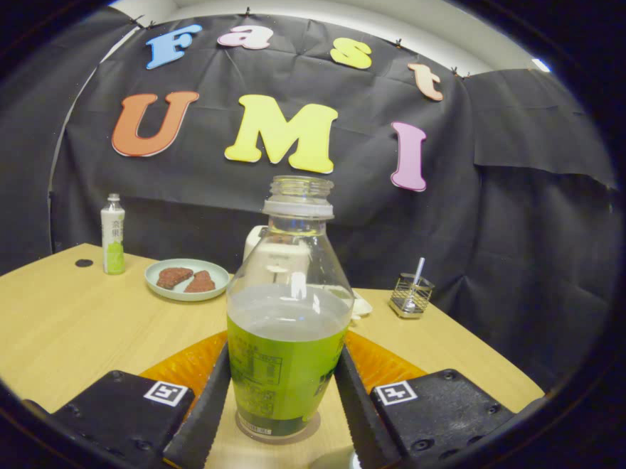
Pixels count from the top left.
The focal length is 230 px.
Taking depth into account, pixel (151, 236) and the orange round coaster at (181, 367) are 0.662m apart.
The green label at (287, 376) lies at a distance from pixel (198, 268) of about 0.520m.
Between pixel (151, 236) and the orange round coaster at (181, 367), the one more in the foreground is the orange round coaster at (181, 367).
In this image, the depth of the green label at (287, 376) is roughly 0.087m.
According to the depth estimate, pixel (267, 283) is 0.095m from the camera.
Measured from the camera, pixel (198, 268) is 0.524m away.
